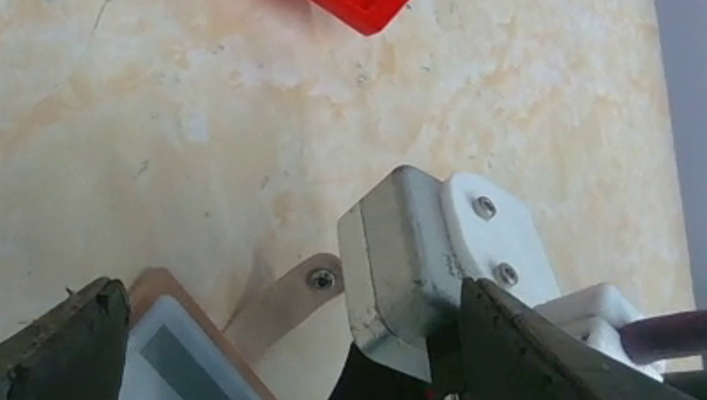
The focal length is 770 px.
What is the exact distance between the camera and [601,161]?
1.952 feet

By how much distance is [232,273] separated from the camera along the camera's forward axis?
0.301 meters

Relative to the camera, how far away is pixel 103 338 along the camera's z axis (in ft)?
0.420

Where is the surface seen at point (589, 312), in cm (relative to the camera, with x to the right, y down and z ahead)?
(4.7, 2.3, 15.9)

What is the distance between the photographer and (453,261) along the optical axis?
6.28 inches

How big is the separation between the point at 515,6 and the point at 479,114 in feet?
0.309

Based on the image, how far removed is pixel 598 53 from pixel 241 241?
402 millimetres

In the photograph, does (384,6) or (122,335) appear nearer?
(122,335)

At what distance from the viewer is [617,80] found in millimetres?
635

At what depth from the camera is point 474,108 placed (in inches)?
17.93

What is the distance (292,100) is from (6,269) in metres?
0.150

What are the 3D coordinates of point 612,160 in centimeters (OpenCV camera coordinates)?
(19.9, -3.1, 60.8)

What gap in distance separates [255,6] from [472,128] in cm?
17.4

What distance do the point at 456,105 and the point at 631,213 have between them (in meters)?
0.262

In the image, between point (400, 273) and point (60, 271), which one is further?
point (60, 271)

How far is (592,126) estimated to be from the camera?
23.04 inches

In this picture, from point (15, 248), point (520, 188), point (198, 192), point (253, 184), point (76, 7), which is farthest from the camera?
point (520, 188)

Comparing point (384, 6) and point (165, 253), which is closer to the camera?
point (165, 253)

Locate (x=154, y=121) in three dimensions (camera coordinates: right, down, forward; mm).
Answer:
(-74, -29, 279)

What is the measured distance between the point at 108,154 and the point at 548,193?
336mm

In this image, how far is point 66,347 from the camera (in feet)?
0.351

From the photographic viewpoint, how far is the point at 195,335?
0.903 feet

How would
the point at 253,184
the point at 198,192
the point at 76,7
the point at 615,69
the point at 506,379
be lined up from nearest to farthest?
the point at 506,379 → the point at 76,7 → the point at 198,192 → the point at 253,184 → the point at 615,69
